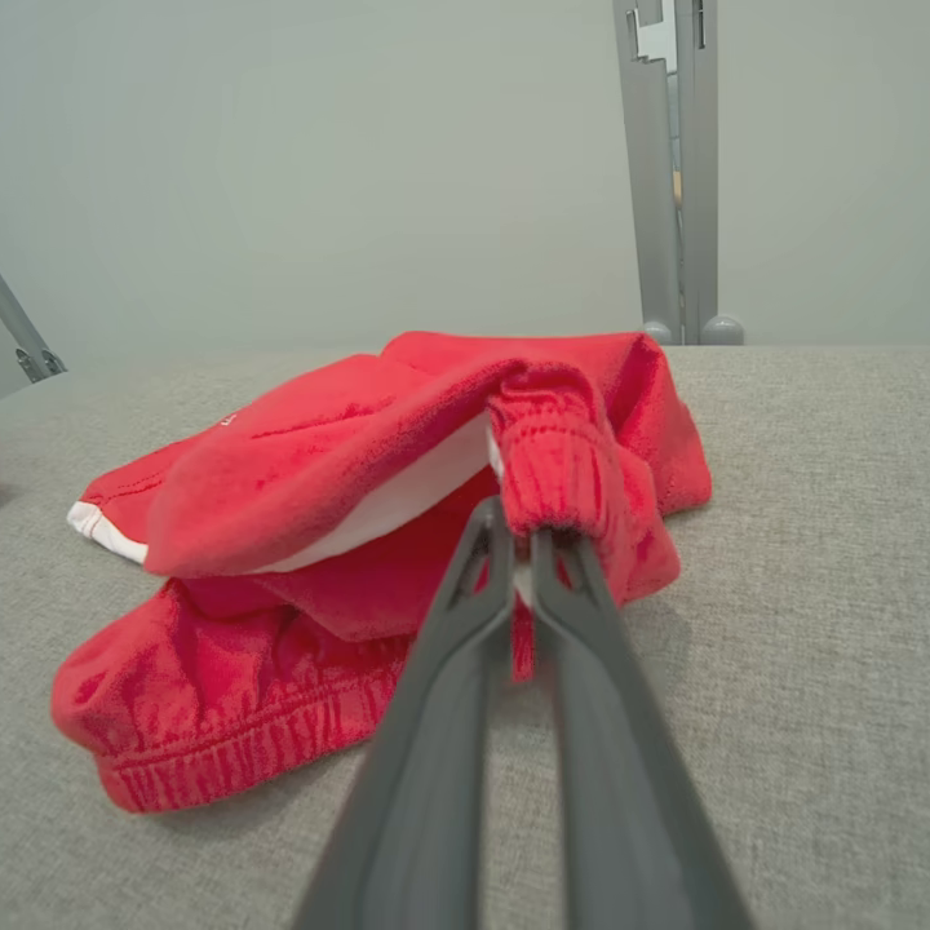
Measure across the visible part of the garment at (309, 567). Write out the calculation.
True size ≈ 19.2 cm
Edges: (53, 697), (671, 385)
Size in pixels = sqrt((671 - 53)^2 + (697 - 385)^2) = 692 px
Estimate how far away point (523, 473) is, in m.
0.10
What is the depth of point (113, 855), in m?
0.16
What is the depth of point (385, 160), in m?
0.63
